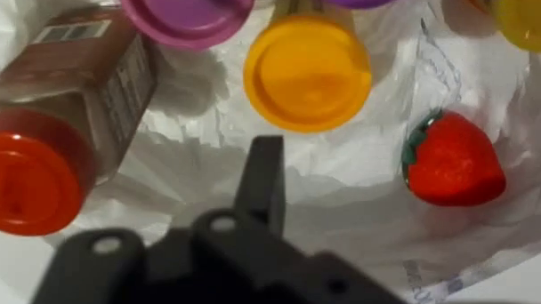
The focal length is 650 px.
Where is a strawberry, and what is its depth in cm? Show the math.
Position in the image: (456, 162)
Edges: (430, 113), (465, 206)
Apparent span = √((465 - 430)² + (206 - 113)²) = 99 px
True span ≈ 4.7 cm
Depth = focal length × true span / apparent span = 650 × 4.7 / 99 = 30.9 cm
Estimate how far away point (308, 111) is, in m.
0.26
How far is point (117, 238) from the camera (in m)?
0.11
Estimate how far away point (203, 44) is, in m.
0.25
